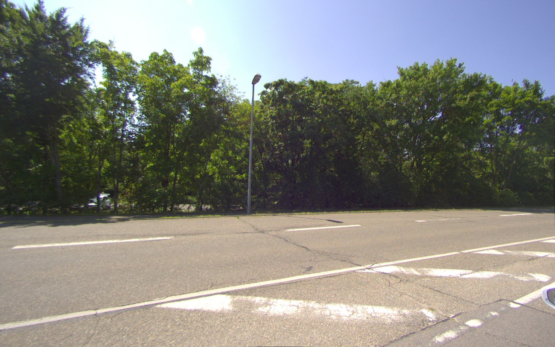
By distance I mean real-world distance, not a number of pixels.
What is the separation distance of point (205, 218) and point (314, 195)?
10.9 metres

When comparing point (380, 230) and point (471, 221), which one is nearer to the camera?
point (380, 230)

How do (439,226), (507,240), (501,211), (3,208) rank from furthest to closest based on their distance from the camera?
(3,208) > (501,211) > (439,226) > (507,240)

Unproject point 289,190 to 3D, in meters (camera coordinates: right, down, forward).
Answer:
(0.67, 1.01, 19.69)

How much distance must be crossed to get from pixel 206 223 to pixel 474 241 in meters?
7.30

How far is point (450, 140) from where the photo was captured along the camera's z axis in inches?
778

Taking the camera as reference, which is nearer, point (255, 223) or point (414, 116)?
point (255, 223)

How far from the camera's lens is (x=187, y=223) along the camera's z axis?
29.1 ft

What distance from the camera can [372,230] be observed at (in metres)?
8.14

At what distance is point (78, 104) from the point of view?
1734 cm

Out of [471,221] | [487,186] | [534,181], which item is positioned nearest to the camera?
[471,221]

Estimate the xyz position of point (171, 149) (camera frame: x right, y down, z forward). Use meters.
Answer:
(-7.08, -1.64, 18.63)

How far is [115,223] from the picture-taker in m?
8.76

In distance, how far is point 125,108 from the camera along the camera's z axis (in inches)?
684

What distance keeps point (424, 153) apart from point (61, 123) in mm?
25287

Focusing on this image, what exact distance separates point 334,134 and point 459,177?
14.2 metres

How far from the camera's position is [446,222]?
996 cm

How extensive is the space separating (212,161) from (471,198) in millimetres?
22030

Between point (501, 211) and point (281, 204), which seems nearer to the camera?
point (501, 211)

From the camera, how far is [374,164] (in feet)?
70.7

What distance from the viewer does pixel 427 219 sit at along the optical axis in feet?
35.3

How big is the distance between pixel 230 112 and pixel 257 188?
5.25 metres

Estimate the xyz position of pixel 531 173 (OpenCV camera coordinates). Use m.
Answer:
(29.36, -0.22, 33.20)
